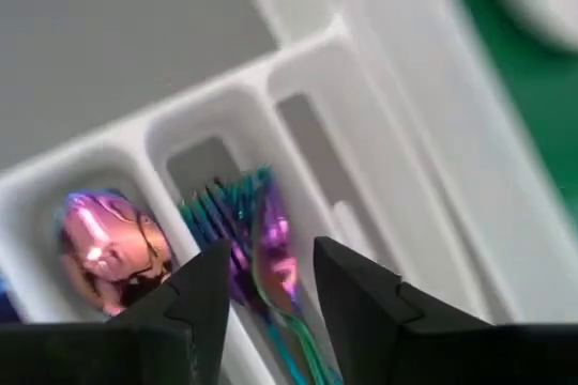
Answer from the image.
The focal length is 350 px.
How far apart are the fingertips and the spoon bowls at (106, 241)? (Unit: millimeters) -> 73mm
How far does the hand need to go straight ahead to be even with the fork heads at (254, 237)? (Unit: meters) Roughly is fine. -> 0.05m
